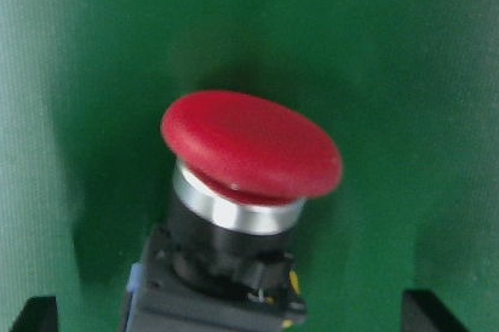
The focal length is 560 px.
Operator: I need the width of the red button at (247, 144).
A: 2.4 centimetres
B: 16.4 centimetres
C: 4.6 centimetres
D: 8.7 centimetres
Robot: A
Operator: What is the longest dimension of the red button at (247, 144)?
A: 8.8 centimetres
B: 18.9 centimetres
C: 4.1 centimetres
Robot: C
